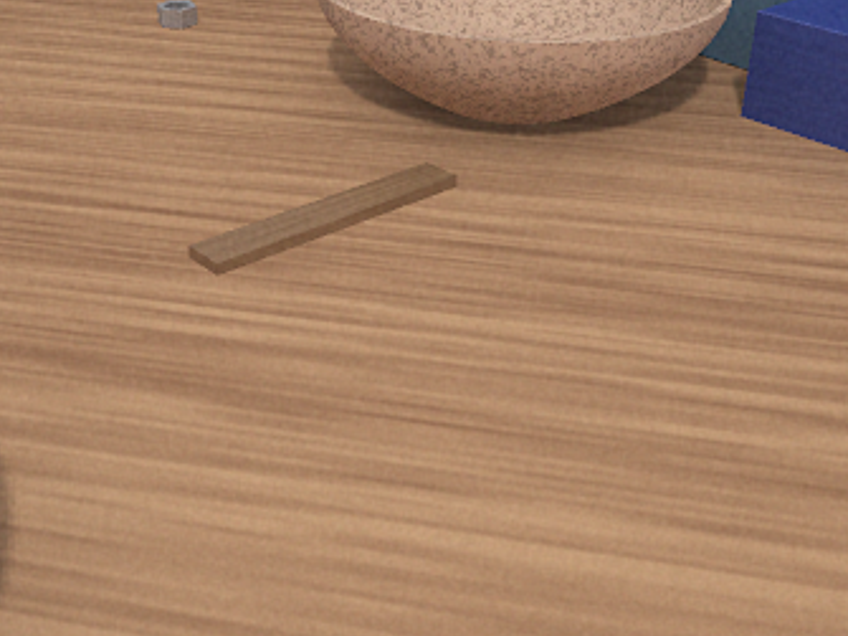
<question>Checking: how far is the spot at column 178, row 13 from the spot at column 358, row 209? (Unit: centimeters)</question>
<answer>About 16.6 centimetres</answer>
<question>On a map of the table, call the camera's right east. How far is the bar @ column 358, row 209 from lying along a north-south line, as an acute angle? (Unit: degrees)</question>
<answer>About 45 deg</answer>
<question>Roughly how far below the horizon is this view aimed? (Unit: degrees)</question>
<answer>About 30 deg</answer>
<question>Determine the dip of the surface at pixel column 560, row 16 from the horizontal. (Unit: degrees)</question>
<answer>About 38 deg</answer>
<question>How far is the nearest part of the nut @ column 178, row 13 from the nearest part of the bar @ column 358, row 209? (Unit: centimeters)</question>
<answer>About 14.8 centimetres</answer>
